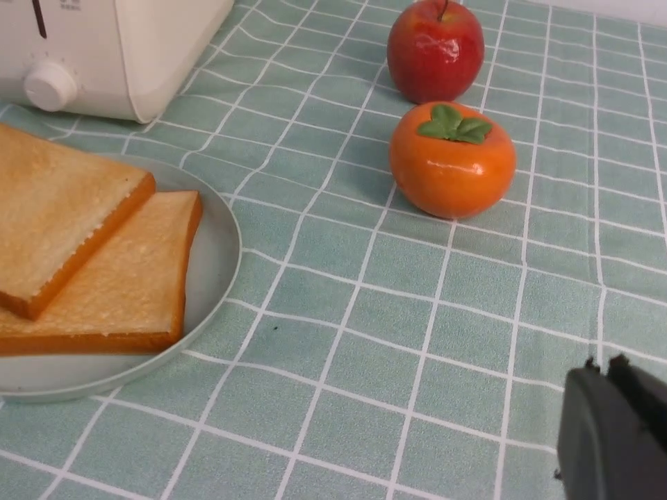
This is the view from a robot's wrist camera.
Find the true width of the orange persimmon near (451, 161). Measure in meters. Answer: approximately 0.084 m
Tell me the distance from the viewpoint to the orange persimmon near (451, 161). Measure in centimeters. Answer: approximately 39.6 cm
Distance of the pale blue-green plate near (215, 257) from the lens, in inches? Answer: approximately 15.2 in
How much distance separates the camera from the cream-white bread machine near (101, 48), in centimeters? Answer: approximately 41.8 cm
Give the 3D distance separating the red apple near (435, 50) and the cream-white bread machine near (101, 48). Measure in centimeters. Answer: approximately 24.3 cm
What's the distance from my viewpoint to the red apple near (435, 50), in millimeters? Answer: approximately 491 mm
